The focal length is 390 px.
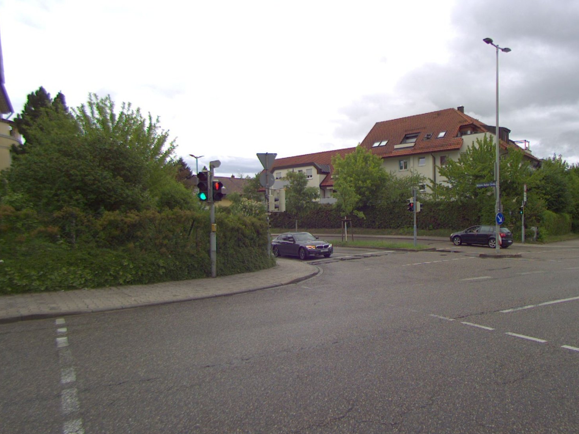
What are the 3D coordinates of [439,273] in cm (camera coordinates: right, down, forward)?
(463, 166, 1170)

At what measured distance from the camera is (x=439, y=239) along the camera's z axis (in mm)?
29132

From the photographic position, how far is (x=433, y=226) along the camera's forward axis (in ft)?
116

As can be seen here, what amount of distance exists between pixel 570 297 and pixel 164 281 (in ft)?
29.8

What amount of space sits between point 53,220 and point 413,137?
143 feet

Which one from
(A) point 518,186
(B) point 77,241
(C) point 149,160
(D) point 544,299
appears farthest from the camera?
(A) point 518,186

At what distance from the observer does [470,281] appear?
988 centimetres

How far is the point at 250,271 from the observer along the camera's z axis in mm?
11814

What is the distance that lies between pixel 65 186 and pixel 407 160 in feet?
132

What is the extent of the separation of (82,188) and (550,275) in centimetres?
1280

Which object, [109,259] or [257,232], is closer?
[109,259]

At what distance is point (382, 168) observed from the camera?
136 ft

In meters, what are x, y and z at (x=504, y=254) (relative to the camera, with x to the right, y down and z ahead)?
(10.20, 1.72, 17.82)

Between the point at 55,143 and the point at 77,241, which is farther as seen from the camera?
the point at 55,143

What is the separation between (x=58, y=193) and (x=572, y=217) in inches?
2199

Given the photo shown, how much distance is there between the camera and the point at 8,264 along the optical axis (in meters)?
8.26

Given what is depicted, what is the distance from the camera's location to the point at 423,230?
117 ft

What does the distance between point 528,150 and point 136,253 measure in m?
56.5

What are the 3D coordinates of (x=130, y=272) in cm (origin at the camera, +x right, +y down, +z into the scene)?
(-383, 127, 968)

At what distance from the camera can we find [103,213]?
30.9 feet

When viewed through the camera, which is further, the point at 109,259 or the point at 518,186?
the point at 518,186

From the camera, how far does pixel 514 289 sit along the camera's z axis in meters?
8.47

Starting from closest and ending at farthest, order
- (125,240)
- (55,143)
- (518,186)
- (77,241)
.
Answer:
(77,241) → (125,240) → (55,143) → (518,186)
